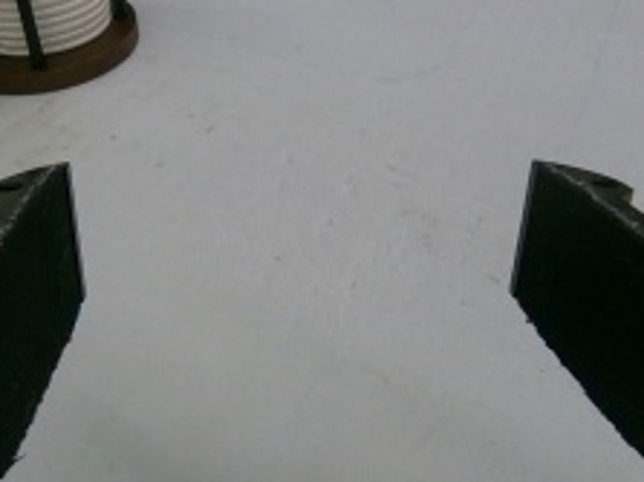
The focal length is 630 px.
point (495, 269) z distance from camera - 9.2 inches
range to point (394, 373) - 7.9 inches
distance camera to point (163, 177) - 10.3 inches
